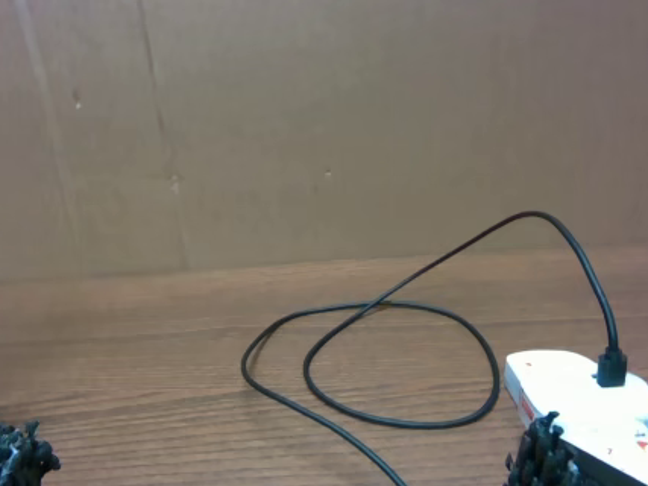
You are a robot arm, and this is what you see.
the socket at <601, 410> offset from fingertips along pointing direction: 5.6 inches
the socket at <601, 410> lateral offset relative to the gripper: Right 7.0 inches
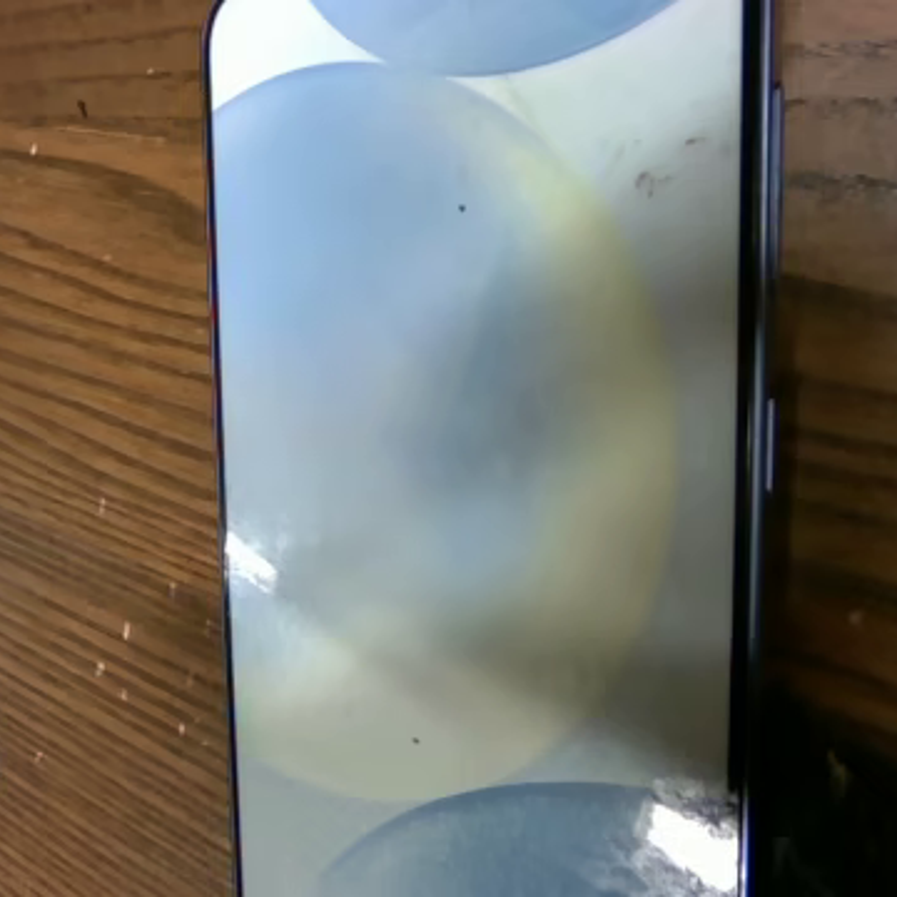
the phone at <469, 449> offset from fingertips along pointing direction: 0.8 inches
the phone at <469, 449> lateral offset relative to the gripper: Right 0.5 inches
